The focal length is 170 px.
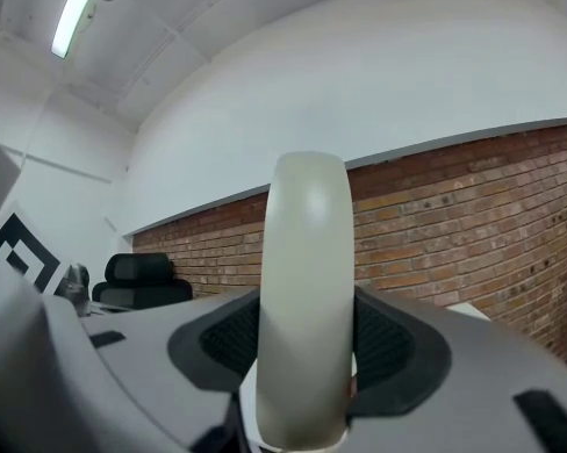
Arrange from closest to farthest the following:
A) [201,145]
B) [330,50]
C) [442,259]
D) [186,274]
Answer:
[442,259], [330,50], [201,145], [186,274]

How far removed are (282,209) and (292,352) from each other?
8.5 cm

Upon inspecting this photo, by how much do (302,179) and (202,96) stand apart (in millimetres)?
1808

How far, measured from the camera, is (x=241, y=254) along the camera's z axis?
1070mm

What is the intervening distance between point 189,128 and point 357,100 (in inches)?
53.22

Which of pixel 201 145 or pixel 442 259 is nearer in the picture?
pixel 442 259

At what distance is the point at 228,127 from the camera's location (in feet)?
3.41

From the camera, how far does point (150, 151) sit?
170.7cm

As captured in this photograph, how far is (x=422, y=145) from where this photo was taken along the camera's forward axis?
528 millimetres

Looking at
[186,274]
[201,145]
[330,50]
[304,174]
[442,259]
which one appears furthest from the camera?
[186,274]

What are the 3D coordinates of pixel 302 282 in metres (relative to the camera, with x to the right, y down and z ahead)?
(0.010, 0.030, 0.092)

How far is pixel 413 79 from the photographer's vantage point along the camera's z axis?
50.7 centimetres

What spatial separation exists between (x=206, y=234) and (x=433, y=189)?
1389 millimetres

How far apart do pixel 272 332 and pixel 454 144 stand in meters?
0.99

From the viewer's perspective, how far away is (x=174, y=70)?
1481 millimetres

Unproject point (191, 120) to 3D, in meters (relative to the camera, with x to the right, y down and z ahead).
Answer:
(-0.845, -0.905, 1.314)

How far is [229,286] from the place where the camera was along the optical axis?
3.613ft

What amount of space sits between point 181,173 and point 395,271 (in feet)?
4.97

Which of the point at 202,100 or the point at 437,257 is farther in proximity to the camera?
the point at 202,100

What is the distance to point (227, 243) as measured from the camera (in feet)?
3.72

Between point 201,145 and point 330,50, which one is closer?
point 330,50

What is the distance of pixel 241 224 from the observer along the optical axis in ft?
3.56

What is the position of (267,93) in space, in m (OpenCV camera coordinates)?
(-0.119, -0.815, 0.908)
